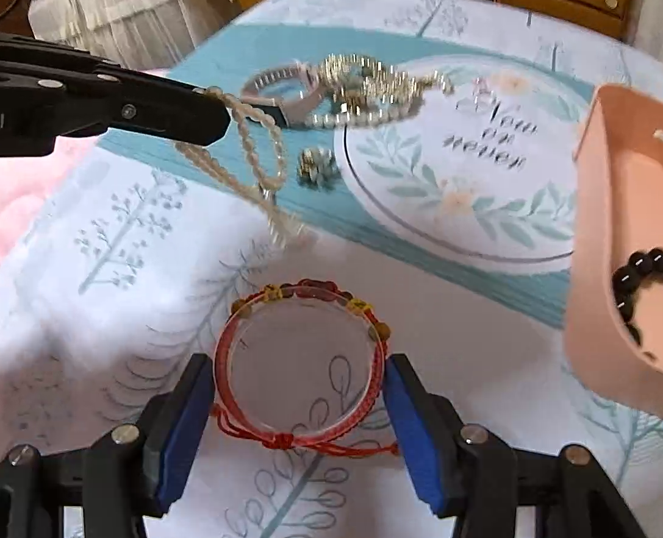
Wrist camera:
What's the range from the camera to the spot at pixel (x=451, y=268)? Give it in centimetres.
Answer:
approx. 17.3 cm
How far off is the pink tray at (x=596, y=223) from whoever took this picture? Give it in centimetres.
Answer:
approx. 13.3 cm
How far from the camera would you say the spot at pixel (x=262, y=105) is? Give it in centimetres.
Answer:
approx. 23.1 cm
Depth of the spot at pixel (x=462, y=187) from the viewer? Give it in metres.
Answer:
approx. 0.196 m
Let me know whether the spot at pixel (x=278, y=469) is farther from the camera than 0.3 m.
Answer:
nope
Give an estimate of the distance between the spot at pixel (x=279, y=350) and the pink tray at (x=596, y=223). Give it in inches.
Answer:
approx. 6.1 in
